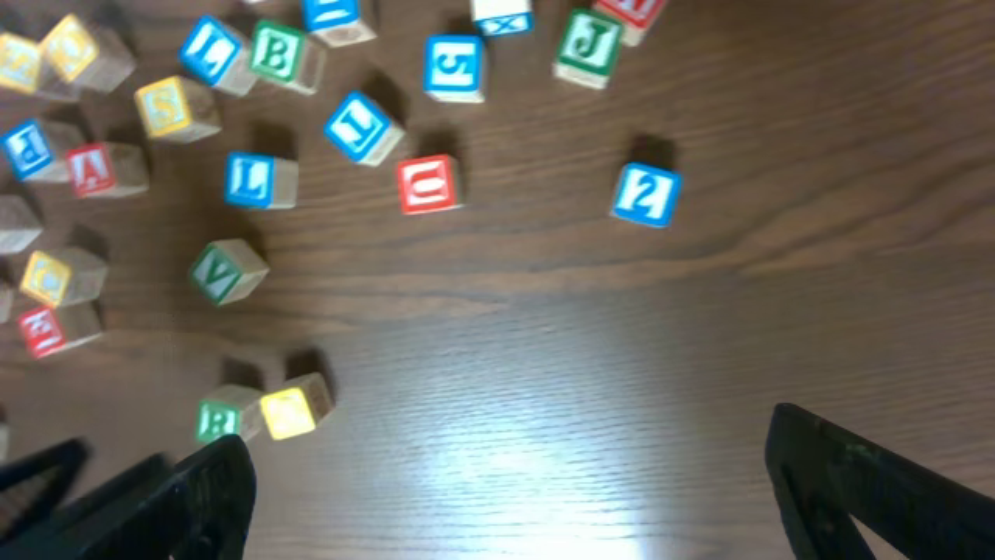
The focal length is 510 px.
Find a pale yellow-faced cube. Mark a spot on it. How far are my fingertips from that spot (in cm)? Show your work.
Where the fingertips would meet: pixel (491, 462), depth ~ 9.5 cm
Pale yellow-faced cube: pixel (299, 405), depth ~ 32.0 cm
Forward = object depth - fingertip depth = 32.0 - 9.5 = 22.5 cm
Right of the fingertips ~ -12.3 cm
Down from the fingertips ~ 4.7 cm
Total distance = sqrt(forward**2 + right**2 + down**2) = sqrt(22.5**2 + (-12.3)**2 + 4.7**2) = 26.1 cm
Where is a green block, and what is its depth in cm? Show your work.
Location: (277, 39)
Edges: (254, 46), (300, 59)
Span in pixels = sqrt((300 - 254)**2 + (59 - 46)**2) = 48 px
True span ~ 2.9 cm
Depth = focal length * true span / span in pixels = 510 * 2.9 / 48 = 30.8 cm
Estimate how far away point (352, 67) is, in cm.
31.6
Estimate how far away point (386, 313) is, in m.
0.336
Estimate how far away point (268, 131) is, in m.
0.329
